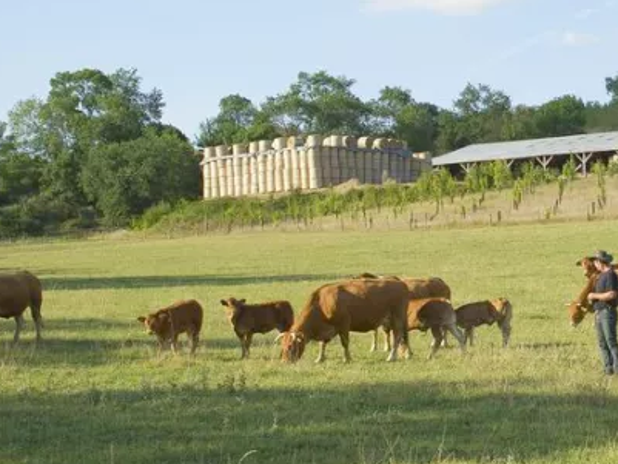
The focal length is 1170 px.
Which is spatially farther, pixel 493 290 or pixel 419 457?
pixel 493 290

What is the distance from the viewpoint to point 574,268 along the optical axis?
36971mm

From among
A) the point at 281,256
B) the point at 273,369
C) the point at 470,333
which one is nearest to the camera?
the point at 273,369

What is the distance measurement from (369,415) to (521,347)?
6553 millimetres

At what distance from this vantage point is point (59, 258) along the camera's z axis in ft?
218

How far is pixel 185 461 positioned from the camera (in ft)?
33.0

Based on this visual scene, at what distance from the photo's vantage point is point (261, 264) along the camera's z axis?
155 feet

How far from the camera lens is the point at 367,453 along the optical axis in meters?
10.1

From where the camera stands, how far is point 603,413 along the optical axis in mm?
11866

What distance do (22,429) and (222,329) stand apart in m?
11.4

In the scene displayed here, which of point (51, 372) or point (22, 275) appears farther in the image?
point (22, 275)

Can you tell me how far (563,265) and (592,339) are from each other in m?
20.3

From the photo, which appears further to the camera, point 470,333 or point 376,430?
point 470,333

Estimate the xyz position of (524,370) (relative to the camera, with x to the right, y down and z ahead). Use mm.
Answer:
(2748, 1768, 14988)

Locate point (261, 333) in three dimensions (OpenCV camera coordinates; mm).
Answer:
(-823, 1751, 20163)

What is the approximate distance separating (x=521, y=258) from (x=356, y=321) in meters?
27.0

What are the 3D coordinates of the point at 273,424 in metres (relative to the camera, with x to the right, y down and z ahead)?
(-0.35, 1.90, 11.55)

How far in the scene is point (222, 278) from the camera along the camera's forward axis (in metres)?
39.9

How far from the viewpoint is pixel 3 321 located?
2757cm

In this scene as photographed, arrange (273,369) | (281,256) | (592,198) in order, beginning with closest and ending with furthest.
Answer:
(273,369) → (281,256) → (592,198)

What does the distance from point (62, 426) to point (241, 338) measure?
678 cm

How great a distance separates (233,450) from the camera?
34.3 feet

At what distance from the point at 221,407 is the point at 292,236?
6172 cm
